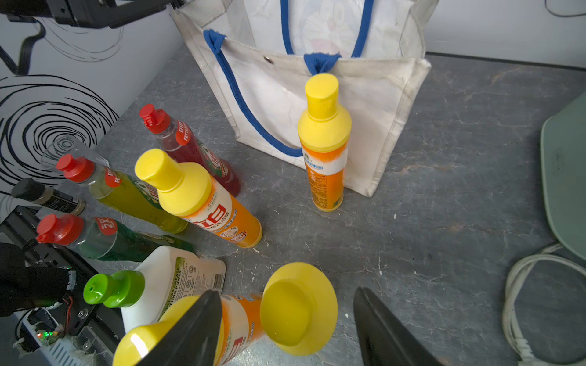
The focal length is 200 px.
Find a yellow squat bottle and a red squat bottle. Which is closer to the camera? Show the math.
Yellow squat bottle: at (324, 126), depth ~ 18.7 cm
Red squat bottle: at (180, 142), depth ~ 28.6 cm
Compare the depths: 18.7 < 28.6
Closer to the camera: yellow squat bottle
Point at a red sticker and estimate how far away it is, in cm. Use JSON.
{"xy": [106, 224], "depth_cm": 25.4}
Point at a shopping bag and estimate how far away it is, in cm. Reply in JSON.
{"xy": [253, 60], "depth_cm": 25.1}
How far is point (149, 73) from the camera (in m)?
0.71
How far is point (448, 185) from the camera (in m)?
0.35
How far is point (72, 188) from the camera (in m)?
0.52
